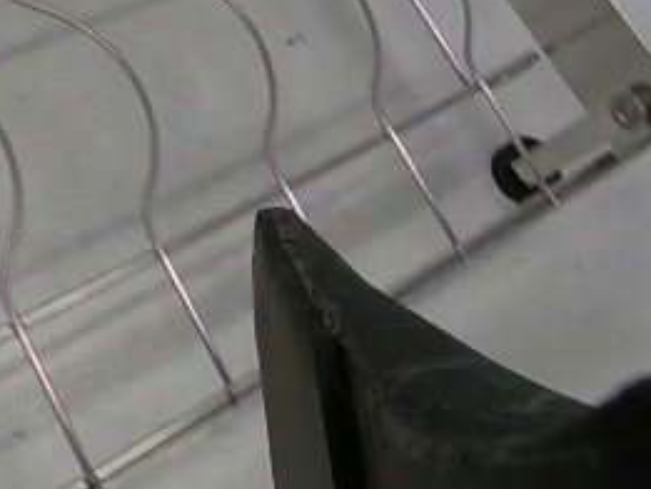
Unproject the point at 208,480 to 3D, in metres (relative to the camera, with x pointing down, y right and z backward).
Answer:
(0.062, -0.032, -0.268)

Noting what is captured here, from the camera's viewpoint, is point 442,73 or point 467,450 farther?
point 442,73

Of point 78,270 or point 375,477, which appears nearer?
point 375,477

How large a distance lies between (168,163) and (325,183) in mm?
52

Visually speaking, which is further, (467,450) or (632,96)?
(632,96)

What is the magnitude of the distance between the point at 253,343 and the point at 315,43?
0.349ft

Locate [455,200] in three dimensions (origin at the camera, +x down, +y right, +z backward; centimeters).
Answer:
(-1.5, 4.2, -33.6)

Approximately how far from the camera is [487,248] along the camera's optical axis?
1.093 feet

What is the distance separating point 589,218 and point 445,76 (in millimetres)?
70

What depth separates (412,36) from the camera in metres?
0.351

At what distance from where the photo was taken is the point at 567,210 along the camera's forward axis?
0.357 m

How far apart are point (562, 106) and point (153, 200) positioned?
165mm

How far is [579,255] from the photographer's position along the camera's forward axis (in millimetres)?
353

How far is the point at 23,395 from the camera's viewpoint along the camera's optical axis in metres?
0.251

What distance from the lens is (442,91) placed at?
0.349 metres

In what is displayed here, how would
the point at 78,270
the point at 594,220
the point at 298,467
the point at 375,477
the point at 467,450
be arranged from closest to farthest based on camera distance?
the point at 467,450 → the point at 375,477 → the point at 298,467 → the point at 78,270 → the point at 594,220

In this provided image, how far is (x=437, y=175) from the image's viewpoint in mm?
336

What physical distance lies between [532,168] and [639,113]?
5.2cm

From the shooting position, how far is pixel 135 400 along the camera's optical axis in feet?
0.869

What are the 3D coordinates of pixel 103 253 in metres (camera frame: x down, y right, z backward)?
(0.003, -0.062, -0.273)

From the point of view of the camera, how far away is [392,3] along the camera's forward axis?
352 mm

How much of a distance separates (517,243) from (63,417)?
164 mm

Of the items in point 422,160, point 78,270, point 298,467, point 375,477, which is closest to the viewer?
point 375,477
